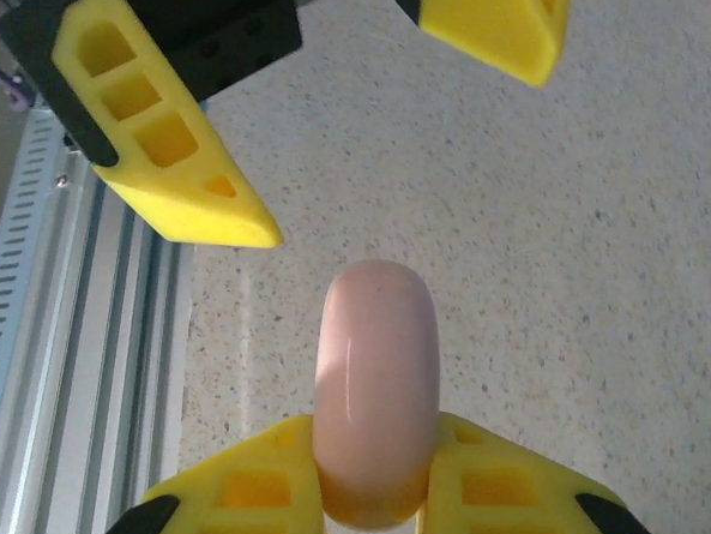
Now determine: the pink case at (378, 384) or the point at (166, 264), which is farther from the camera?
the point at (166, 264)
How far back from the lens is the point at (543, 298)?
28.7 centimeters
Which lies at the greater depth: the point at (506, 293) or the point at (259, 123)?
the point at (259, 123)
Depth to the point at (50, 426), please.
30.9 centimeters
